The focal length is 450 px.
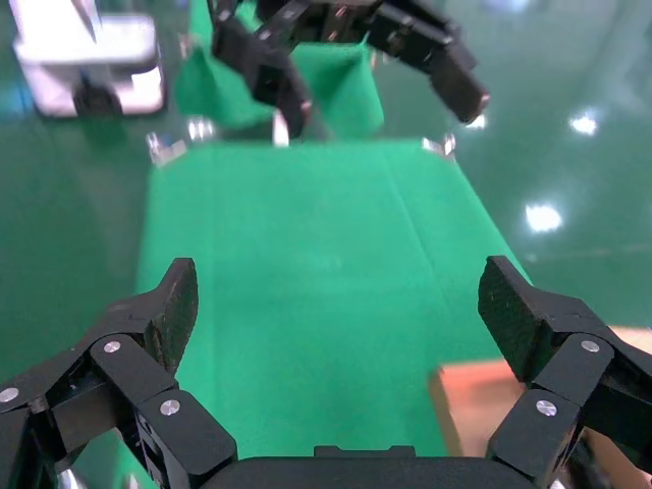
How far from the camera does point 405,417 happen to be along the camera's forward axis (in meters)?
0.51

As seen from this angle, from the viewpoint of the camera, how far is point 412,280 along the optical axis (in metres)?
0.65

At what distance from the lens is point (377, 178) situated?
805mm

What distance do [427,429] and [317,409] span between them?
126 mm

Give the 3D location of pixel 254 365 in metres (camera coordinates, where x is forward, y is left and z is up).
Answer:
(0.531, 0.087, -0.145)

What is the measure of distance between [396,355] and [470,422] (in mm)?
117

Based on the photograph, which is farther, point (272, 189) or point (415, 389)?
point (272, 189)

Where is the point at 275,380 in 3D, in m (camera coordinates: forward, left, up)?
(0.521, 0.060, -0.161)

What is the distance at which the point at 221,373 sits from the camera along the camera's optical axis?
51.8 centimetres

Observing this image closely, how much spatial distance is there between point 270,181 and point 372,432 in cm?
44.3

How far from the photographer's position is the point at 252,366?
20.83 inches

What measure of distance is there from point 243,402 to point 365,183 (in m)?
0.44

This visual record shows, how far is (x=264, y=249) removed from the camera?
2.159 ft

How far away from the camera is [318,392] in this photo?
517mm

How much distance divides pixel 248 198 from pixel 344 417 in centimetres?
38.5

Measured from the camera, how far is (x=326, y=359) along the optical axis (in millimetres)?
546

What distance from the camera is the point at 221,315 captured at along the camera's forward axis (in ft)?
1.87

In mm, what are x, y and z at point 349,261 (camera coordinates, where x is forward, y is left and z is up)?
(661, -35, -25)

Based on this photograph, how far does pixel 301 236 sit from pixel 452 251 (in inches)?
9.36

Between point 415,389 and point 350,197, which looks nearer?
point 415,389
